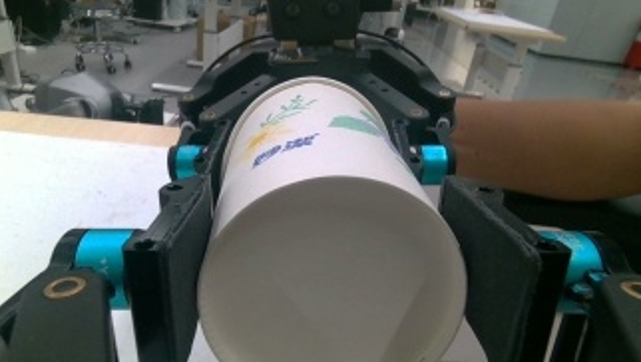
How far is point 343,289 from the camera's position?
84mm

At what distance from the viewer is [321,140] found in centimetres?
9.3

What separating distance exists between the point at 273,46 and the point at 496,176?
221 millimetres

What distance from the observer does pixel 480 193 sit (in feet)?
0.32

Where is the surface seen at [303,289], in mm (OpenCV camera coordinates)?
(-3, 21, 83)

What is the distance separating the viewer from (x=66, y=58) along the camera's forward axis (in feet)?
9.85

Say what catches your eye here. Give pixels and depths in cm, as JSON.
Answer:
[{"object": "cup", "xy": [333, 263], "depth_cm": 8.2}]

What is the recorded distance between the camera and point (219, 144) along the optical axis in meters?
0.17

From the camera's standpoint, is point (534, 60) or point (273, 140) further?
point (534, 60)

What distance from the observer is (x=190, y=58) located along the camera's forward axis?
3.50m

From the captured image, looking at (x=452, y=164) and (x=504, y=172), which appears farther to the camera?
(x=504, y=172)

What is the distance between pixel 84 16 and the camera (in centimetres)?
339.1

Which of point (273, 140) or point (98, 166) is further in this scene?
point (98, 166)

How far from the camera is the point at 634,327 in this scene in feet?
0.20

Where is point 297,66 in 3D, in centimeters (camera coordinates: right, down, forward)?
(-1.1, -5.4, 20.7)

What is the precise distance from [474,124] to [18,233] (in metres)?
0.37

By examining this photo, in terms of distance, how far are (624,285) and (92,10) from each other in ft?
12.82

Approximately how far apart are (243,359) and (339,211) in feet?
0.12
